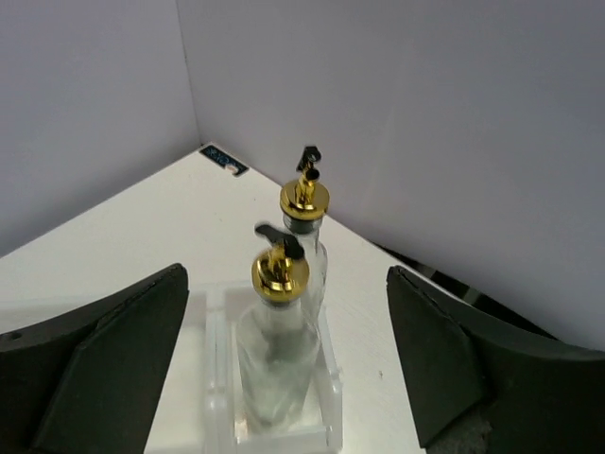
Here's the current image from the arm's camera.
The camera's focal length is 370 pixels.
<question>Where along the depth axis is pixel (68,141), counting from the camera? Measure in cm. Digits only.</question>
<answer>55.5</answer>
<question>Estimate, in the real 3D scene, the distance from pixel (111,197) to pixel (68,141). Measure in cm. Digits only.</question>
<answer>13.1</answer>
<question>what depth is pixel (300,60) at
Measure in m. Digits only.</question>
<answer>0.509</answer>
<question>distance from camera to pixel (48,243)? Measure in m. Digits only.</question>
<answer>0.548</answer>
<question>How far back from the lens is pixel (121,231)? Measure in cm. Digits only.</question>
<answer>57.3</answer>
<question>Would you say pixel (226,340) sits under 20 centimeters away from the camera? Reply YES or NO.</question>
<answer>NO</answer>
